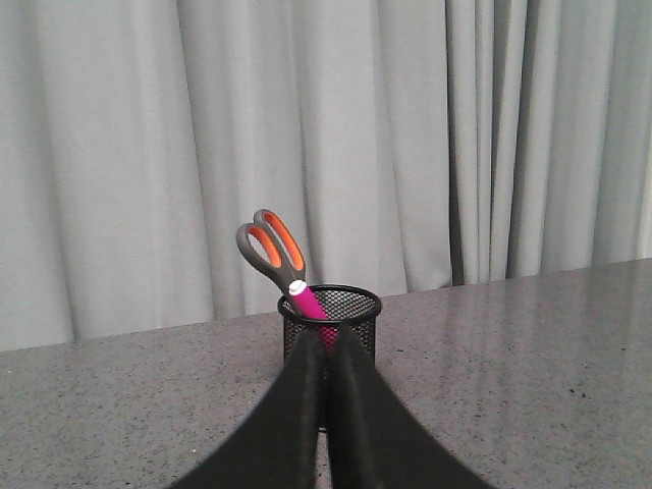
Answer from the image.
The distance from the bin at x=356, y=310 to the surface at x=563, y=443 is 191 millimeters.
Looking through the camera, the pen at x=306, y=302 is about 412 millimeters away.
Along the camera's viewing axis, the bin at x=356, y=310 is 443 millimeters out.
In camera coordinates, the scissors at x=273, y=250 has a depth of 436 millimeters.
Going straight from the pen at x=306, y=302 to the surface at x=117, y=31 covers 363 millimeters.
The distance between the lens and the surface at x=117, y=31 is 540 millimeters.
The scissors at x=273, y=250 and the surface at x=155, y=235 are 217 millimeters apart.
